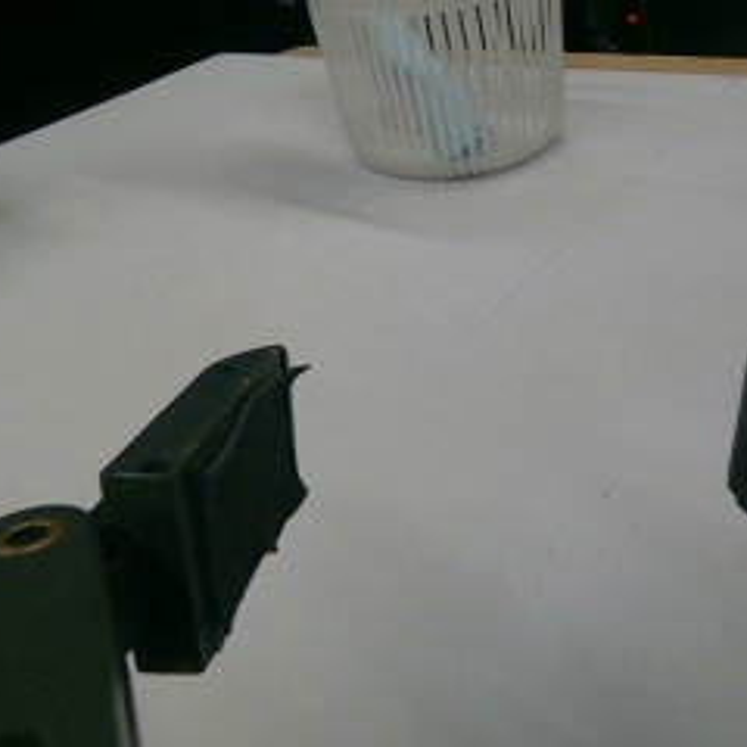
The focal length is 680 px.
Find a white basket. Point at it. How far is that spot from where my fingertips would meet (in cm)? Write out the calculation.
Where the fingertips would meet: at (513, 412), depth ≈ 11.2 cm
White basket: at (443, 66), depth ≈ 30.6 cm
Forward = object depth - fingertip depth = 30.6 - 11.2 = 19.4 cm
Right of the fingertips ≈ -1.6 cm
Down from the fingertips ≈ -14.5 cm
Straight-line distance = √(forward² + right² + down²) = √(19.4² + (-1.6)² + (-14.5)²) = 24.3 cm
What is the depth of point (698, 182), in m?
0.303
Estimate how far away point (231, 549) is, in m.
0.077
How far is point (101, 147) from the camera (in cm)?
48.6
